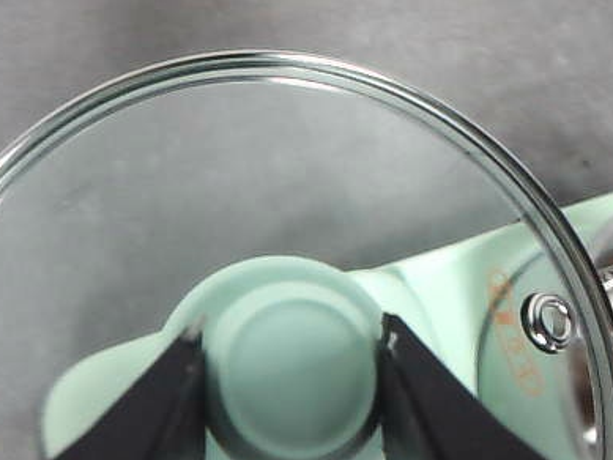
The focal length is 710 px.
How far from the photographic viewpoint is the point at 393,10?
449 millimetres

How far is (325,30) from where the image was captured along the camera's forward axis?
44.0 cm

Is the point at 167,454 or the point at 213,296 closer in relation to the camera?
the point at 167,454

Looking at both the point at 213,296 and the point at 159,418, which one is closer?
the point at 159,418

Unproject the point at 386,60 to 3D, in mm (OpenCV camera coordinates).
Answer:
(50, -105, 439)

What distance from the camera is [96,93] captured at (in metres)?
0.166

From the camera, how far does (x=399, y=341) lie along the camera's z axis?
11.2 centimetres

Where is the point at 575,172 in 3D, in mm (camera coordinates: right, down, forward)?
(163, -35, 437)

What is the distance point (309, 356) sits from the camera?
11.5 cm

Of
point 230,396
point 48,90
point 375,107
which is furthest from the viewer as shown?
point 48,90

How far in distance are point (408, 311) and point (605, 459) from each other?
0.192 metres

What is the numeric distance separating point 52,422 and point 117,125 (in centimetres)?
7.2

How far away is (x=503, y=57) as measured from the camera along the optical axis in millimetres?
450

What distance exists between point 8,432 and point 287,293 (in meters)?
0.304

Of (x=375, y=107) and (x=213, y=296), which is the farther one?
(x=375, y=107)

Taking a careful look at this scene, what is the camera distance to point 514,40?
17.86 inches

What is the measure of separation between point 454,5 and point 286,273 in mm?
379

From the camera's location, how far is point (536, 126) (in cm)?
44.1

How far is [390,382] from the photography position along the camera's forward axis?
107 millimetres

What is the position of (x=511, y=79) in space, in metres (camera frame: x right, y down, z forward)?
(0.129, -0.095, 0.447)

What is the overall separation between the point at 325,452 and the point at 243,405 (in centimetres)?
1.4

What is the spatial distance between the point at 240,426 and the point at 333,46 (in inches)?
14.09

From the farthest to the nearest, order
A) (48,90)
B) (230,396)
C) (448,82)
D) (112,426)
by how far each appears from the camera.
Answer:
(448,82), (48,90), (230,396), (112,426)
